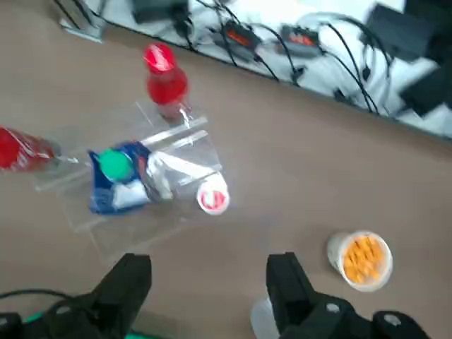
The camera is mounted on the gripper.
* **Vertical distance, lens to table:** 0.599 meters.
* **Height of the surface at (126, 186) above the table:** 0.287 meters.
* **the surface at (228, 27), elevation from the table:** 0.022 meters.
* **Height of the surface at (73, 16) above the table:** 0.029 meters.
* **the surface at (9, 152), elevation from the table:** 0.272 meters.
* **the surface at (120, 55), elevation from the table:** 0.000 meters.
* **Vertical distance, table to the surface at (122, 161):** 0.286 meters.
